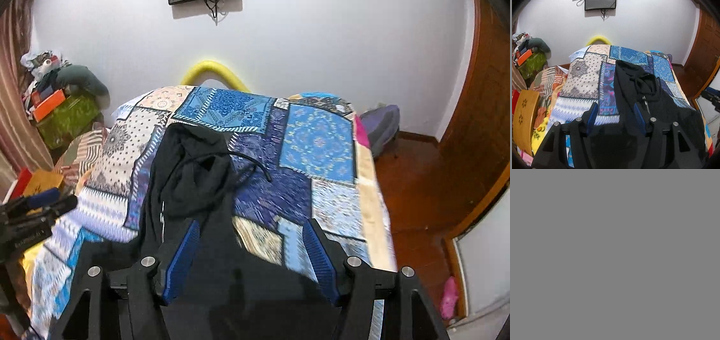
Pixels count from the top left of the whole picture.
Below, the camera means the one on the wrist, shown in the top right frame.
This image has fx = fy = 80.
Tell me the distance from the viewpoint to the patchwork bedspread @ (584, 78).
33.0 cm
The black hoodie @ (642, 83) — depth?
28.2 cm
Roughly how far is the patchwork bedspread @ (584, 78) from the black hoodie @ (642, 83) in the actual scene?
23.7 cm
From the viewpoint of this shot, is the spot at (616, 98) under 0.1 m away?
no
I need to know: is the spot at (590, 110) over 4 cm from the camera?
yes
